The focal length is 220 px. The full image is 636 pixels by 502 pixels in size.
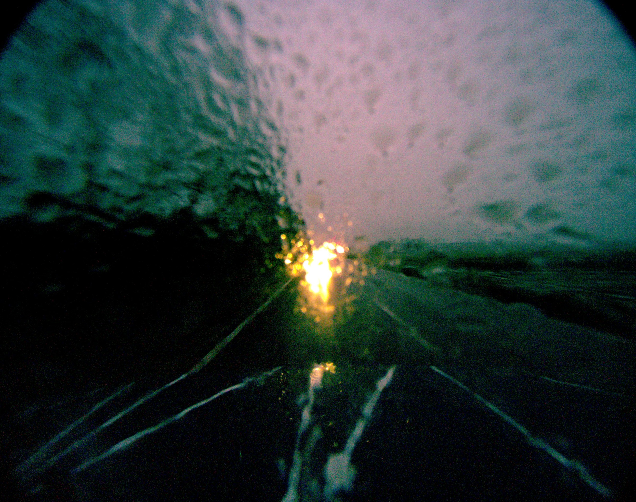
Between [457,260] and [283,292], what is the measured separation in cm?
5341

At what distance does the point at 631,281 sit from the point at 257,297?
95.9 feet

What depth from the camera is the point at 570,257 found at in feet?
170

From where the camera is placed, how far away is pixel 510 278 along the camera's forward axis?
20338 millimetres

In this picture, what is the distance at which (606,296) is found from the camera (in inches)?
478

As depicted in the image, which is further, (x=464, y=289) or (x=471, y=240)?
(x=464, y=289)

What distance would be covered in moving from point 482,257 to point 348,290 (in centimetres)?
6367

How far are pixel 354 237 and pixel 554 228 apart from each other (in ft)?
5.45

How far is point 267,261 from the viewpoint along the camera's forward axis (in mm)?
33115

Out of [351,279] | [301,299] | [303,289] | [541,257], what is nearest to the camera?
[301,299]

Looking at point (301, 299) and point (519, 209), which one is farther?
point (301, 299)

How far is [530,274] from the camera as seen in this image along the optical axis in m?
23.8

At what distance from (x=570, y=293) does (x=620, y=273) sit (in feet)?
60.6

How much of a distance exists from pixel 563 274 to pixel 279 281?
2870 centimetres

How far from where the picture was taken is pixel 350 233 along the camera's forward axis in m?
2.63

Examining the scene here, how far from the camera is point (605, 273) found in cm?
2288

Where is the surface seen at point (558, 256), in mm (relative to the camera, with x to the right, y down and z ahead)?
(59125, 705, 55141)

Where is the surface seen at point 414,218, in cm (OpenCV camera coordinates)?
(103, -38, 242)

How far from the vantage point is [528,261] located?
43.9m

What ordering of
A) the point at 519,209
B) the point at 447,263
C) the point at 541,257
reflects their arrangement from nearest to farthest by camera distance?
the point at 519,209 < the point at 447,263 < the point at 541,257

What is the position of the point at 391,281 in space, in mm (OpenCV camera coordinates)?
(4024, 1525, 12391)

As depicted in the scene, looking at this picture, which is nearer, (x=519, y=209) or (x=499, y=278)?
(x=519, y=209)

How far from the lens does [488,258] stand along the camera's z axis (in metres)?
54.4
